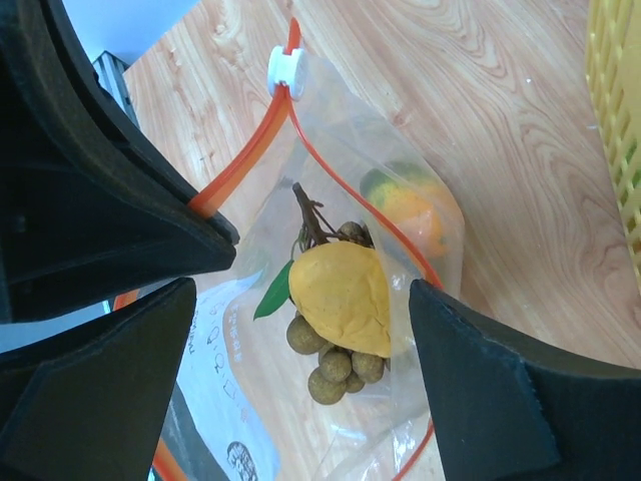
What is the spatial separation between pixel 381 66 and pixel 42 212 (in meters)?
0.358

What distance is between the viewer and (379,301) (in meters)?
0.207

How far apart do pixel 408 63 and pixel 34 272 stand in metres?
0.365

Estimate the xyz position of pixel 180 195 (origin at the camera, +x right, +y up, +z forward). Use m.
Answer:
(-0.048, 0.015, 0.137)

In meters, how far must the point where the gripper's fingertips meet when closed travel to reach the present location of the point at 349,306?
0.064

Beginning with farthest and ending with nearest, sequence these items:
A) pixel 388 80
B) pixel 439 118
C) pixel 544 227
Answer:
pixel 388 80 → pixel 439 118 → pixel 544 227

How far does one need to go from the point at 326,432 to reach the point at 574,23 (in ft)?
1.360

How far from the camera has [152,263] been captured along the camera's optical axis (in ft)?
0.475

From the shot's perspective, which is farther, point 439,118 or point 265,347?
point 265,347

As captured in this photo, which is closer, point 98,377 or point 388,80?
point 98,377

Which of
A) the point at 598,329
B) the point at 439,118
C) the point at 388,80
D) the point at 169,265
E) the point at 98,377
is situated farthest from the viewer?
the point at 388,80

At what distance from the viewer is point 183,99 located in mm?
506

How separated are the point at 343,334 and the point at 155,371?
0.382ft

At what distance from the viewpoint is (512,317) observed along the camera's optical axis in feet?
1.010

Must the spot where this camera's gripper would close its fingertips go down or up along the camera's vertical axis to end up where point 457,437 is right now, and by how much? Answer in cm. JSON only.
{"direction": "down", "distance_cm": 3.2}

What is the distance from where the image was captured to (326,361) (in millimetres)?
272

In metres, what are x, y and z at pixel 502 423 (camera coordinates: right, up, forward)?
(0.036, -0.036, 0.075)

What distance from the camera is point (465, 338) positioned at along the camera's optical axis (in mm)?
94

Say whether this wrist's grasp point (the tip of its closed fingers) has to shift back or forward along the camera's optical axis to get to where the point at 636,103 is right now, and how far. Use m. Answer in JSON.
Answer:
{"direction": "forward", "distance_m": 0.045}

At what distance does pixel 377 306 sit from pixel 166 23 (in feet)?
1.863

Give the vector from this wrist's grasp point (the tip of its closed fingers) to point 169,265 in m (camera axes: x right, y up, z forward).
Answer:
(-0.051, 0.009, 0.001)

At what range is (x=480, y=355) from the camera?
0.085m

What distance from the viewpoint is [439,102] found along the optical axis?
360 millimetres

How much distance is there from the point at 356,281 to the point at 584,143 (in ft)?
0.771

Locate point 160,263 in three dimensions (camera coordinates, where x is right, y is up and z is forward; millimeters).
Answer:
(-59, -9, 147)

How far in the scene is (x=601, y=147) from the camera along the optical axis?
299mm

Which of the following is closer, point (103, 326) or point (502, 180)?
point (103, 326)
